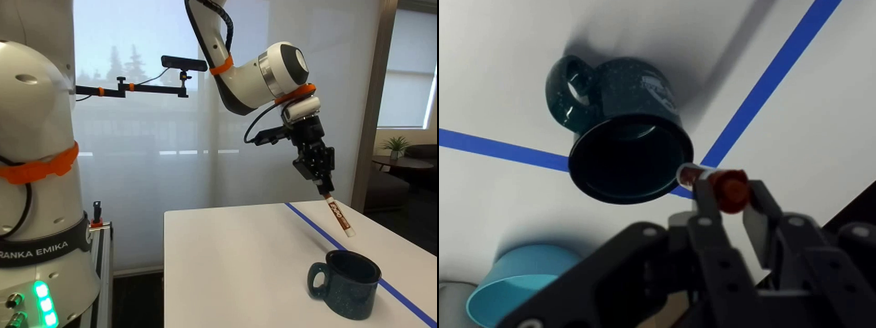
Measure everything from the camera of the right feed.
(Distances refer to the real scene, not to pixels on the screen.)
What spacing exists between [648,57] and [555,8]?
9.0 cm

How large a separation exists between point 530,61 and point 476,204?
0.212 meters

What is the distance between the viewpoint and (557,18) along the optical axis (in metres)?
0.317

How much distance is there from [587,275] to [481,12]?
0.283m

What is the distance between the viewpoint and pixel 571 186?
46.3cm

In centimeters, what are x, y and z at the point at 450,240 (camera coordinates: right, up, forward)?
(-27.2, -10.1, 50.4)

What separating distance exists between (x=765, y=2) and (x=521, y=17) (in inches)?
8.11

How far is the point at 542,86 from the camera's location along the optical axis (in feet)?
1.182

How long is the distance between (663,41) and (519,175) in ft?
0.740

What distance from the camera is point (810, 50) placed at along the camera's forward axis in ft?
1.213

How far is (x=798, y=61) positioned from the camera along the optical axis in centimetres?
37.7

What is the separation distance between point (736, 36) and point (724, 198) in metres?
0.233

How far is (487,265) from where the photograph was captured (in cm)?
55.5

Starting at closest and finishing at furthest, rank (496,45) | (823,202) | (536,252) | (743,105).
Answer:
(496,45) < (743,105) < (536,252) < (823,202)

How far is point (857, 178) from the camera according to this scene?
0.525m

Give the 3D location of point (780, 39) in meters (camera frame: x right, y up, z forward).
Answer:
(0.114, 0.117, 0.357)

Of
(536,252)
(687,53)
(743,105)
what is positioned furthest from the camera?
(536,252)

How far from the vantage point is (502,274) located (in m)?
0.473

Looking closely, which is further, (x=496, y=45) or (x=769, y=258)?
(x=496, y=45)

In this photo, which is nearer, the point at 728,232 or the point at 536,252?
the point at 536,252

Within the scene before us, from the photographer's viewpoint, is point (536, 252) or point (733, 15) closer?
point (733, 15)

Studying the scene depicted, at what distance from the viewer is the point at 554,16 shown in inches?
12.43

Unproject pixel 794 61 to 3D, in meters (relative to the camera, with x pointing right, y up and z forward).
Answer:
(0.135, 0.100, 0.377)
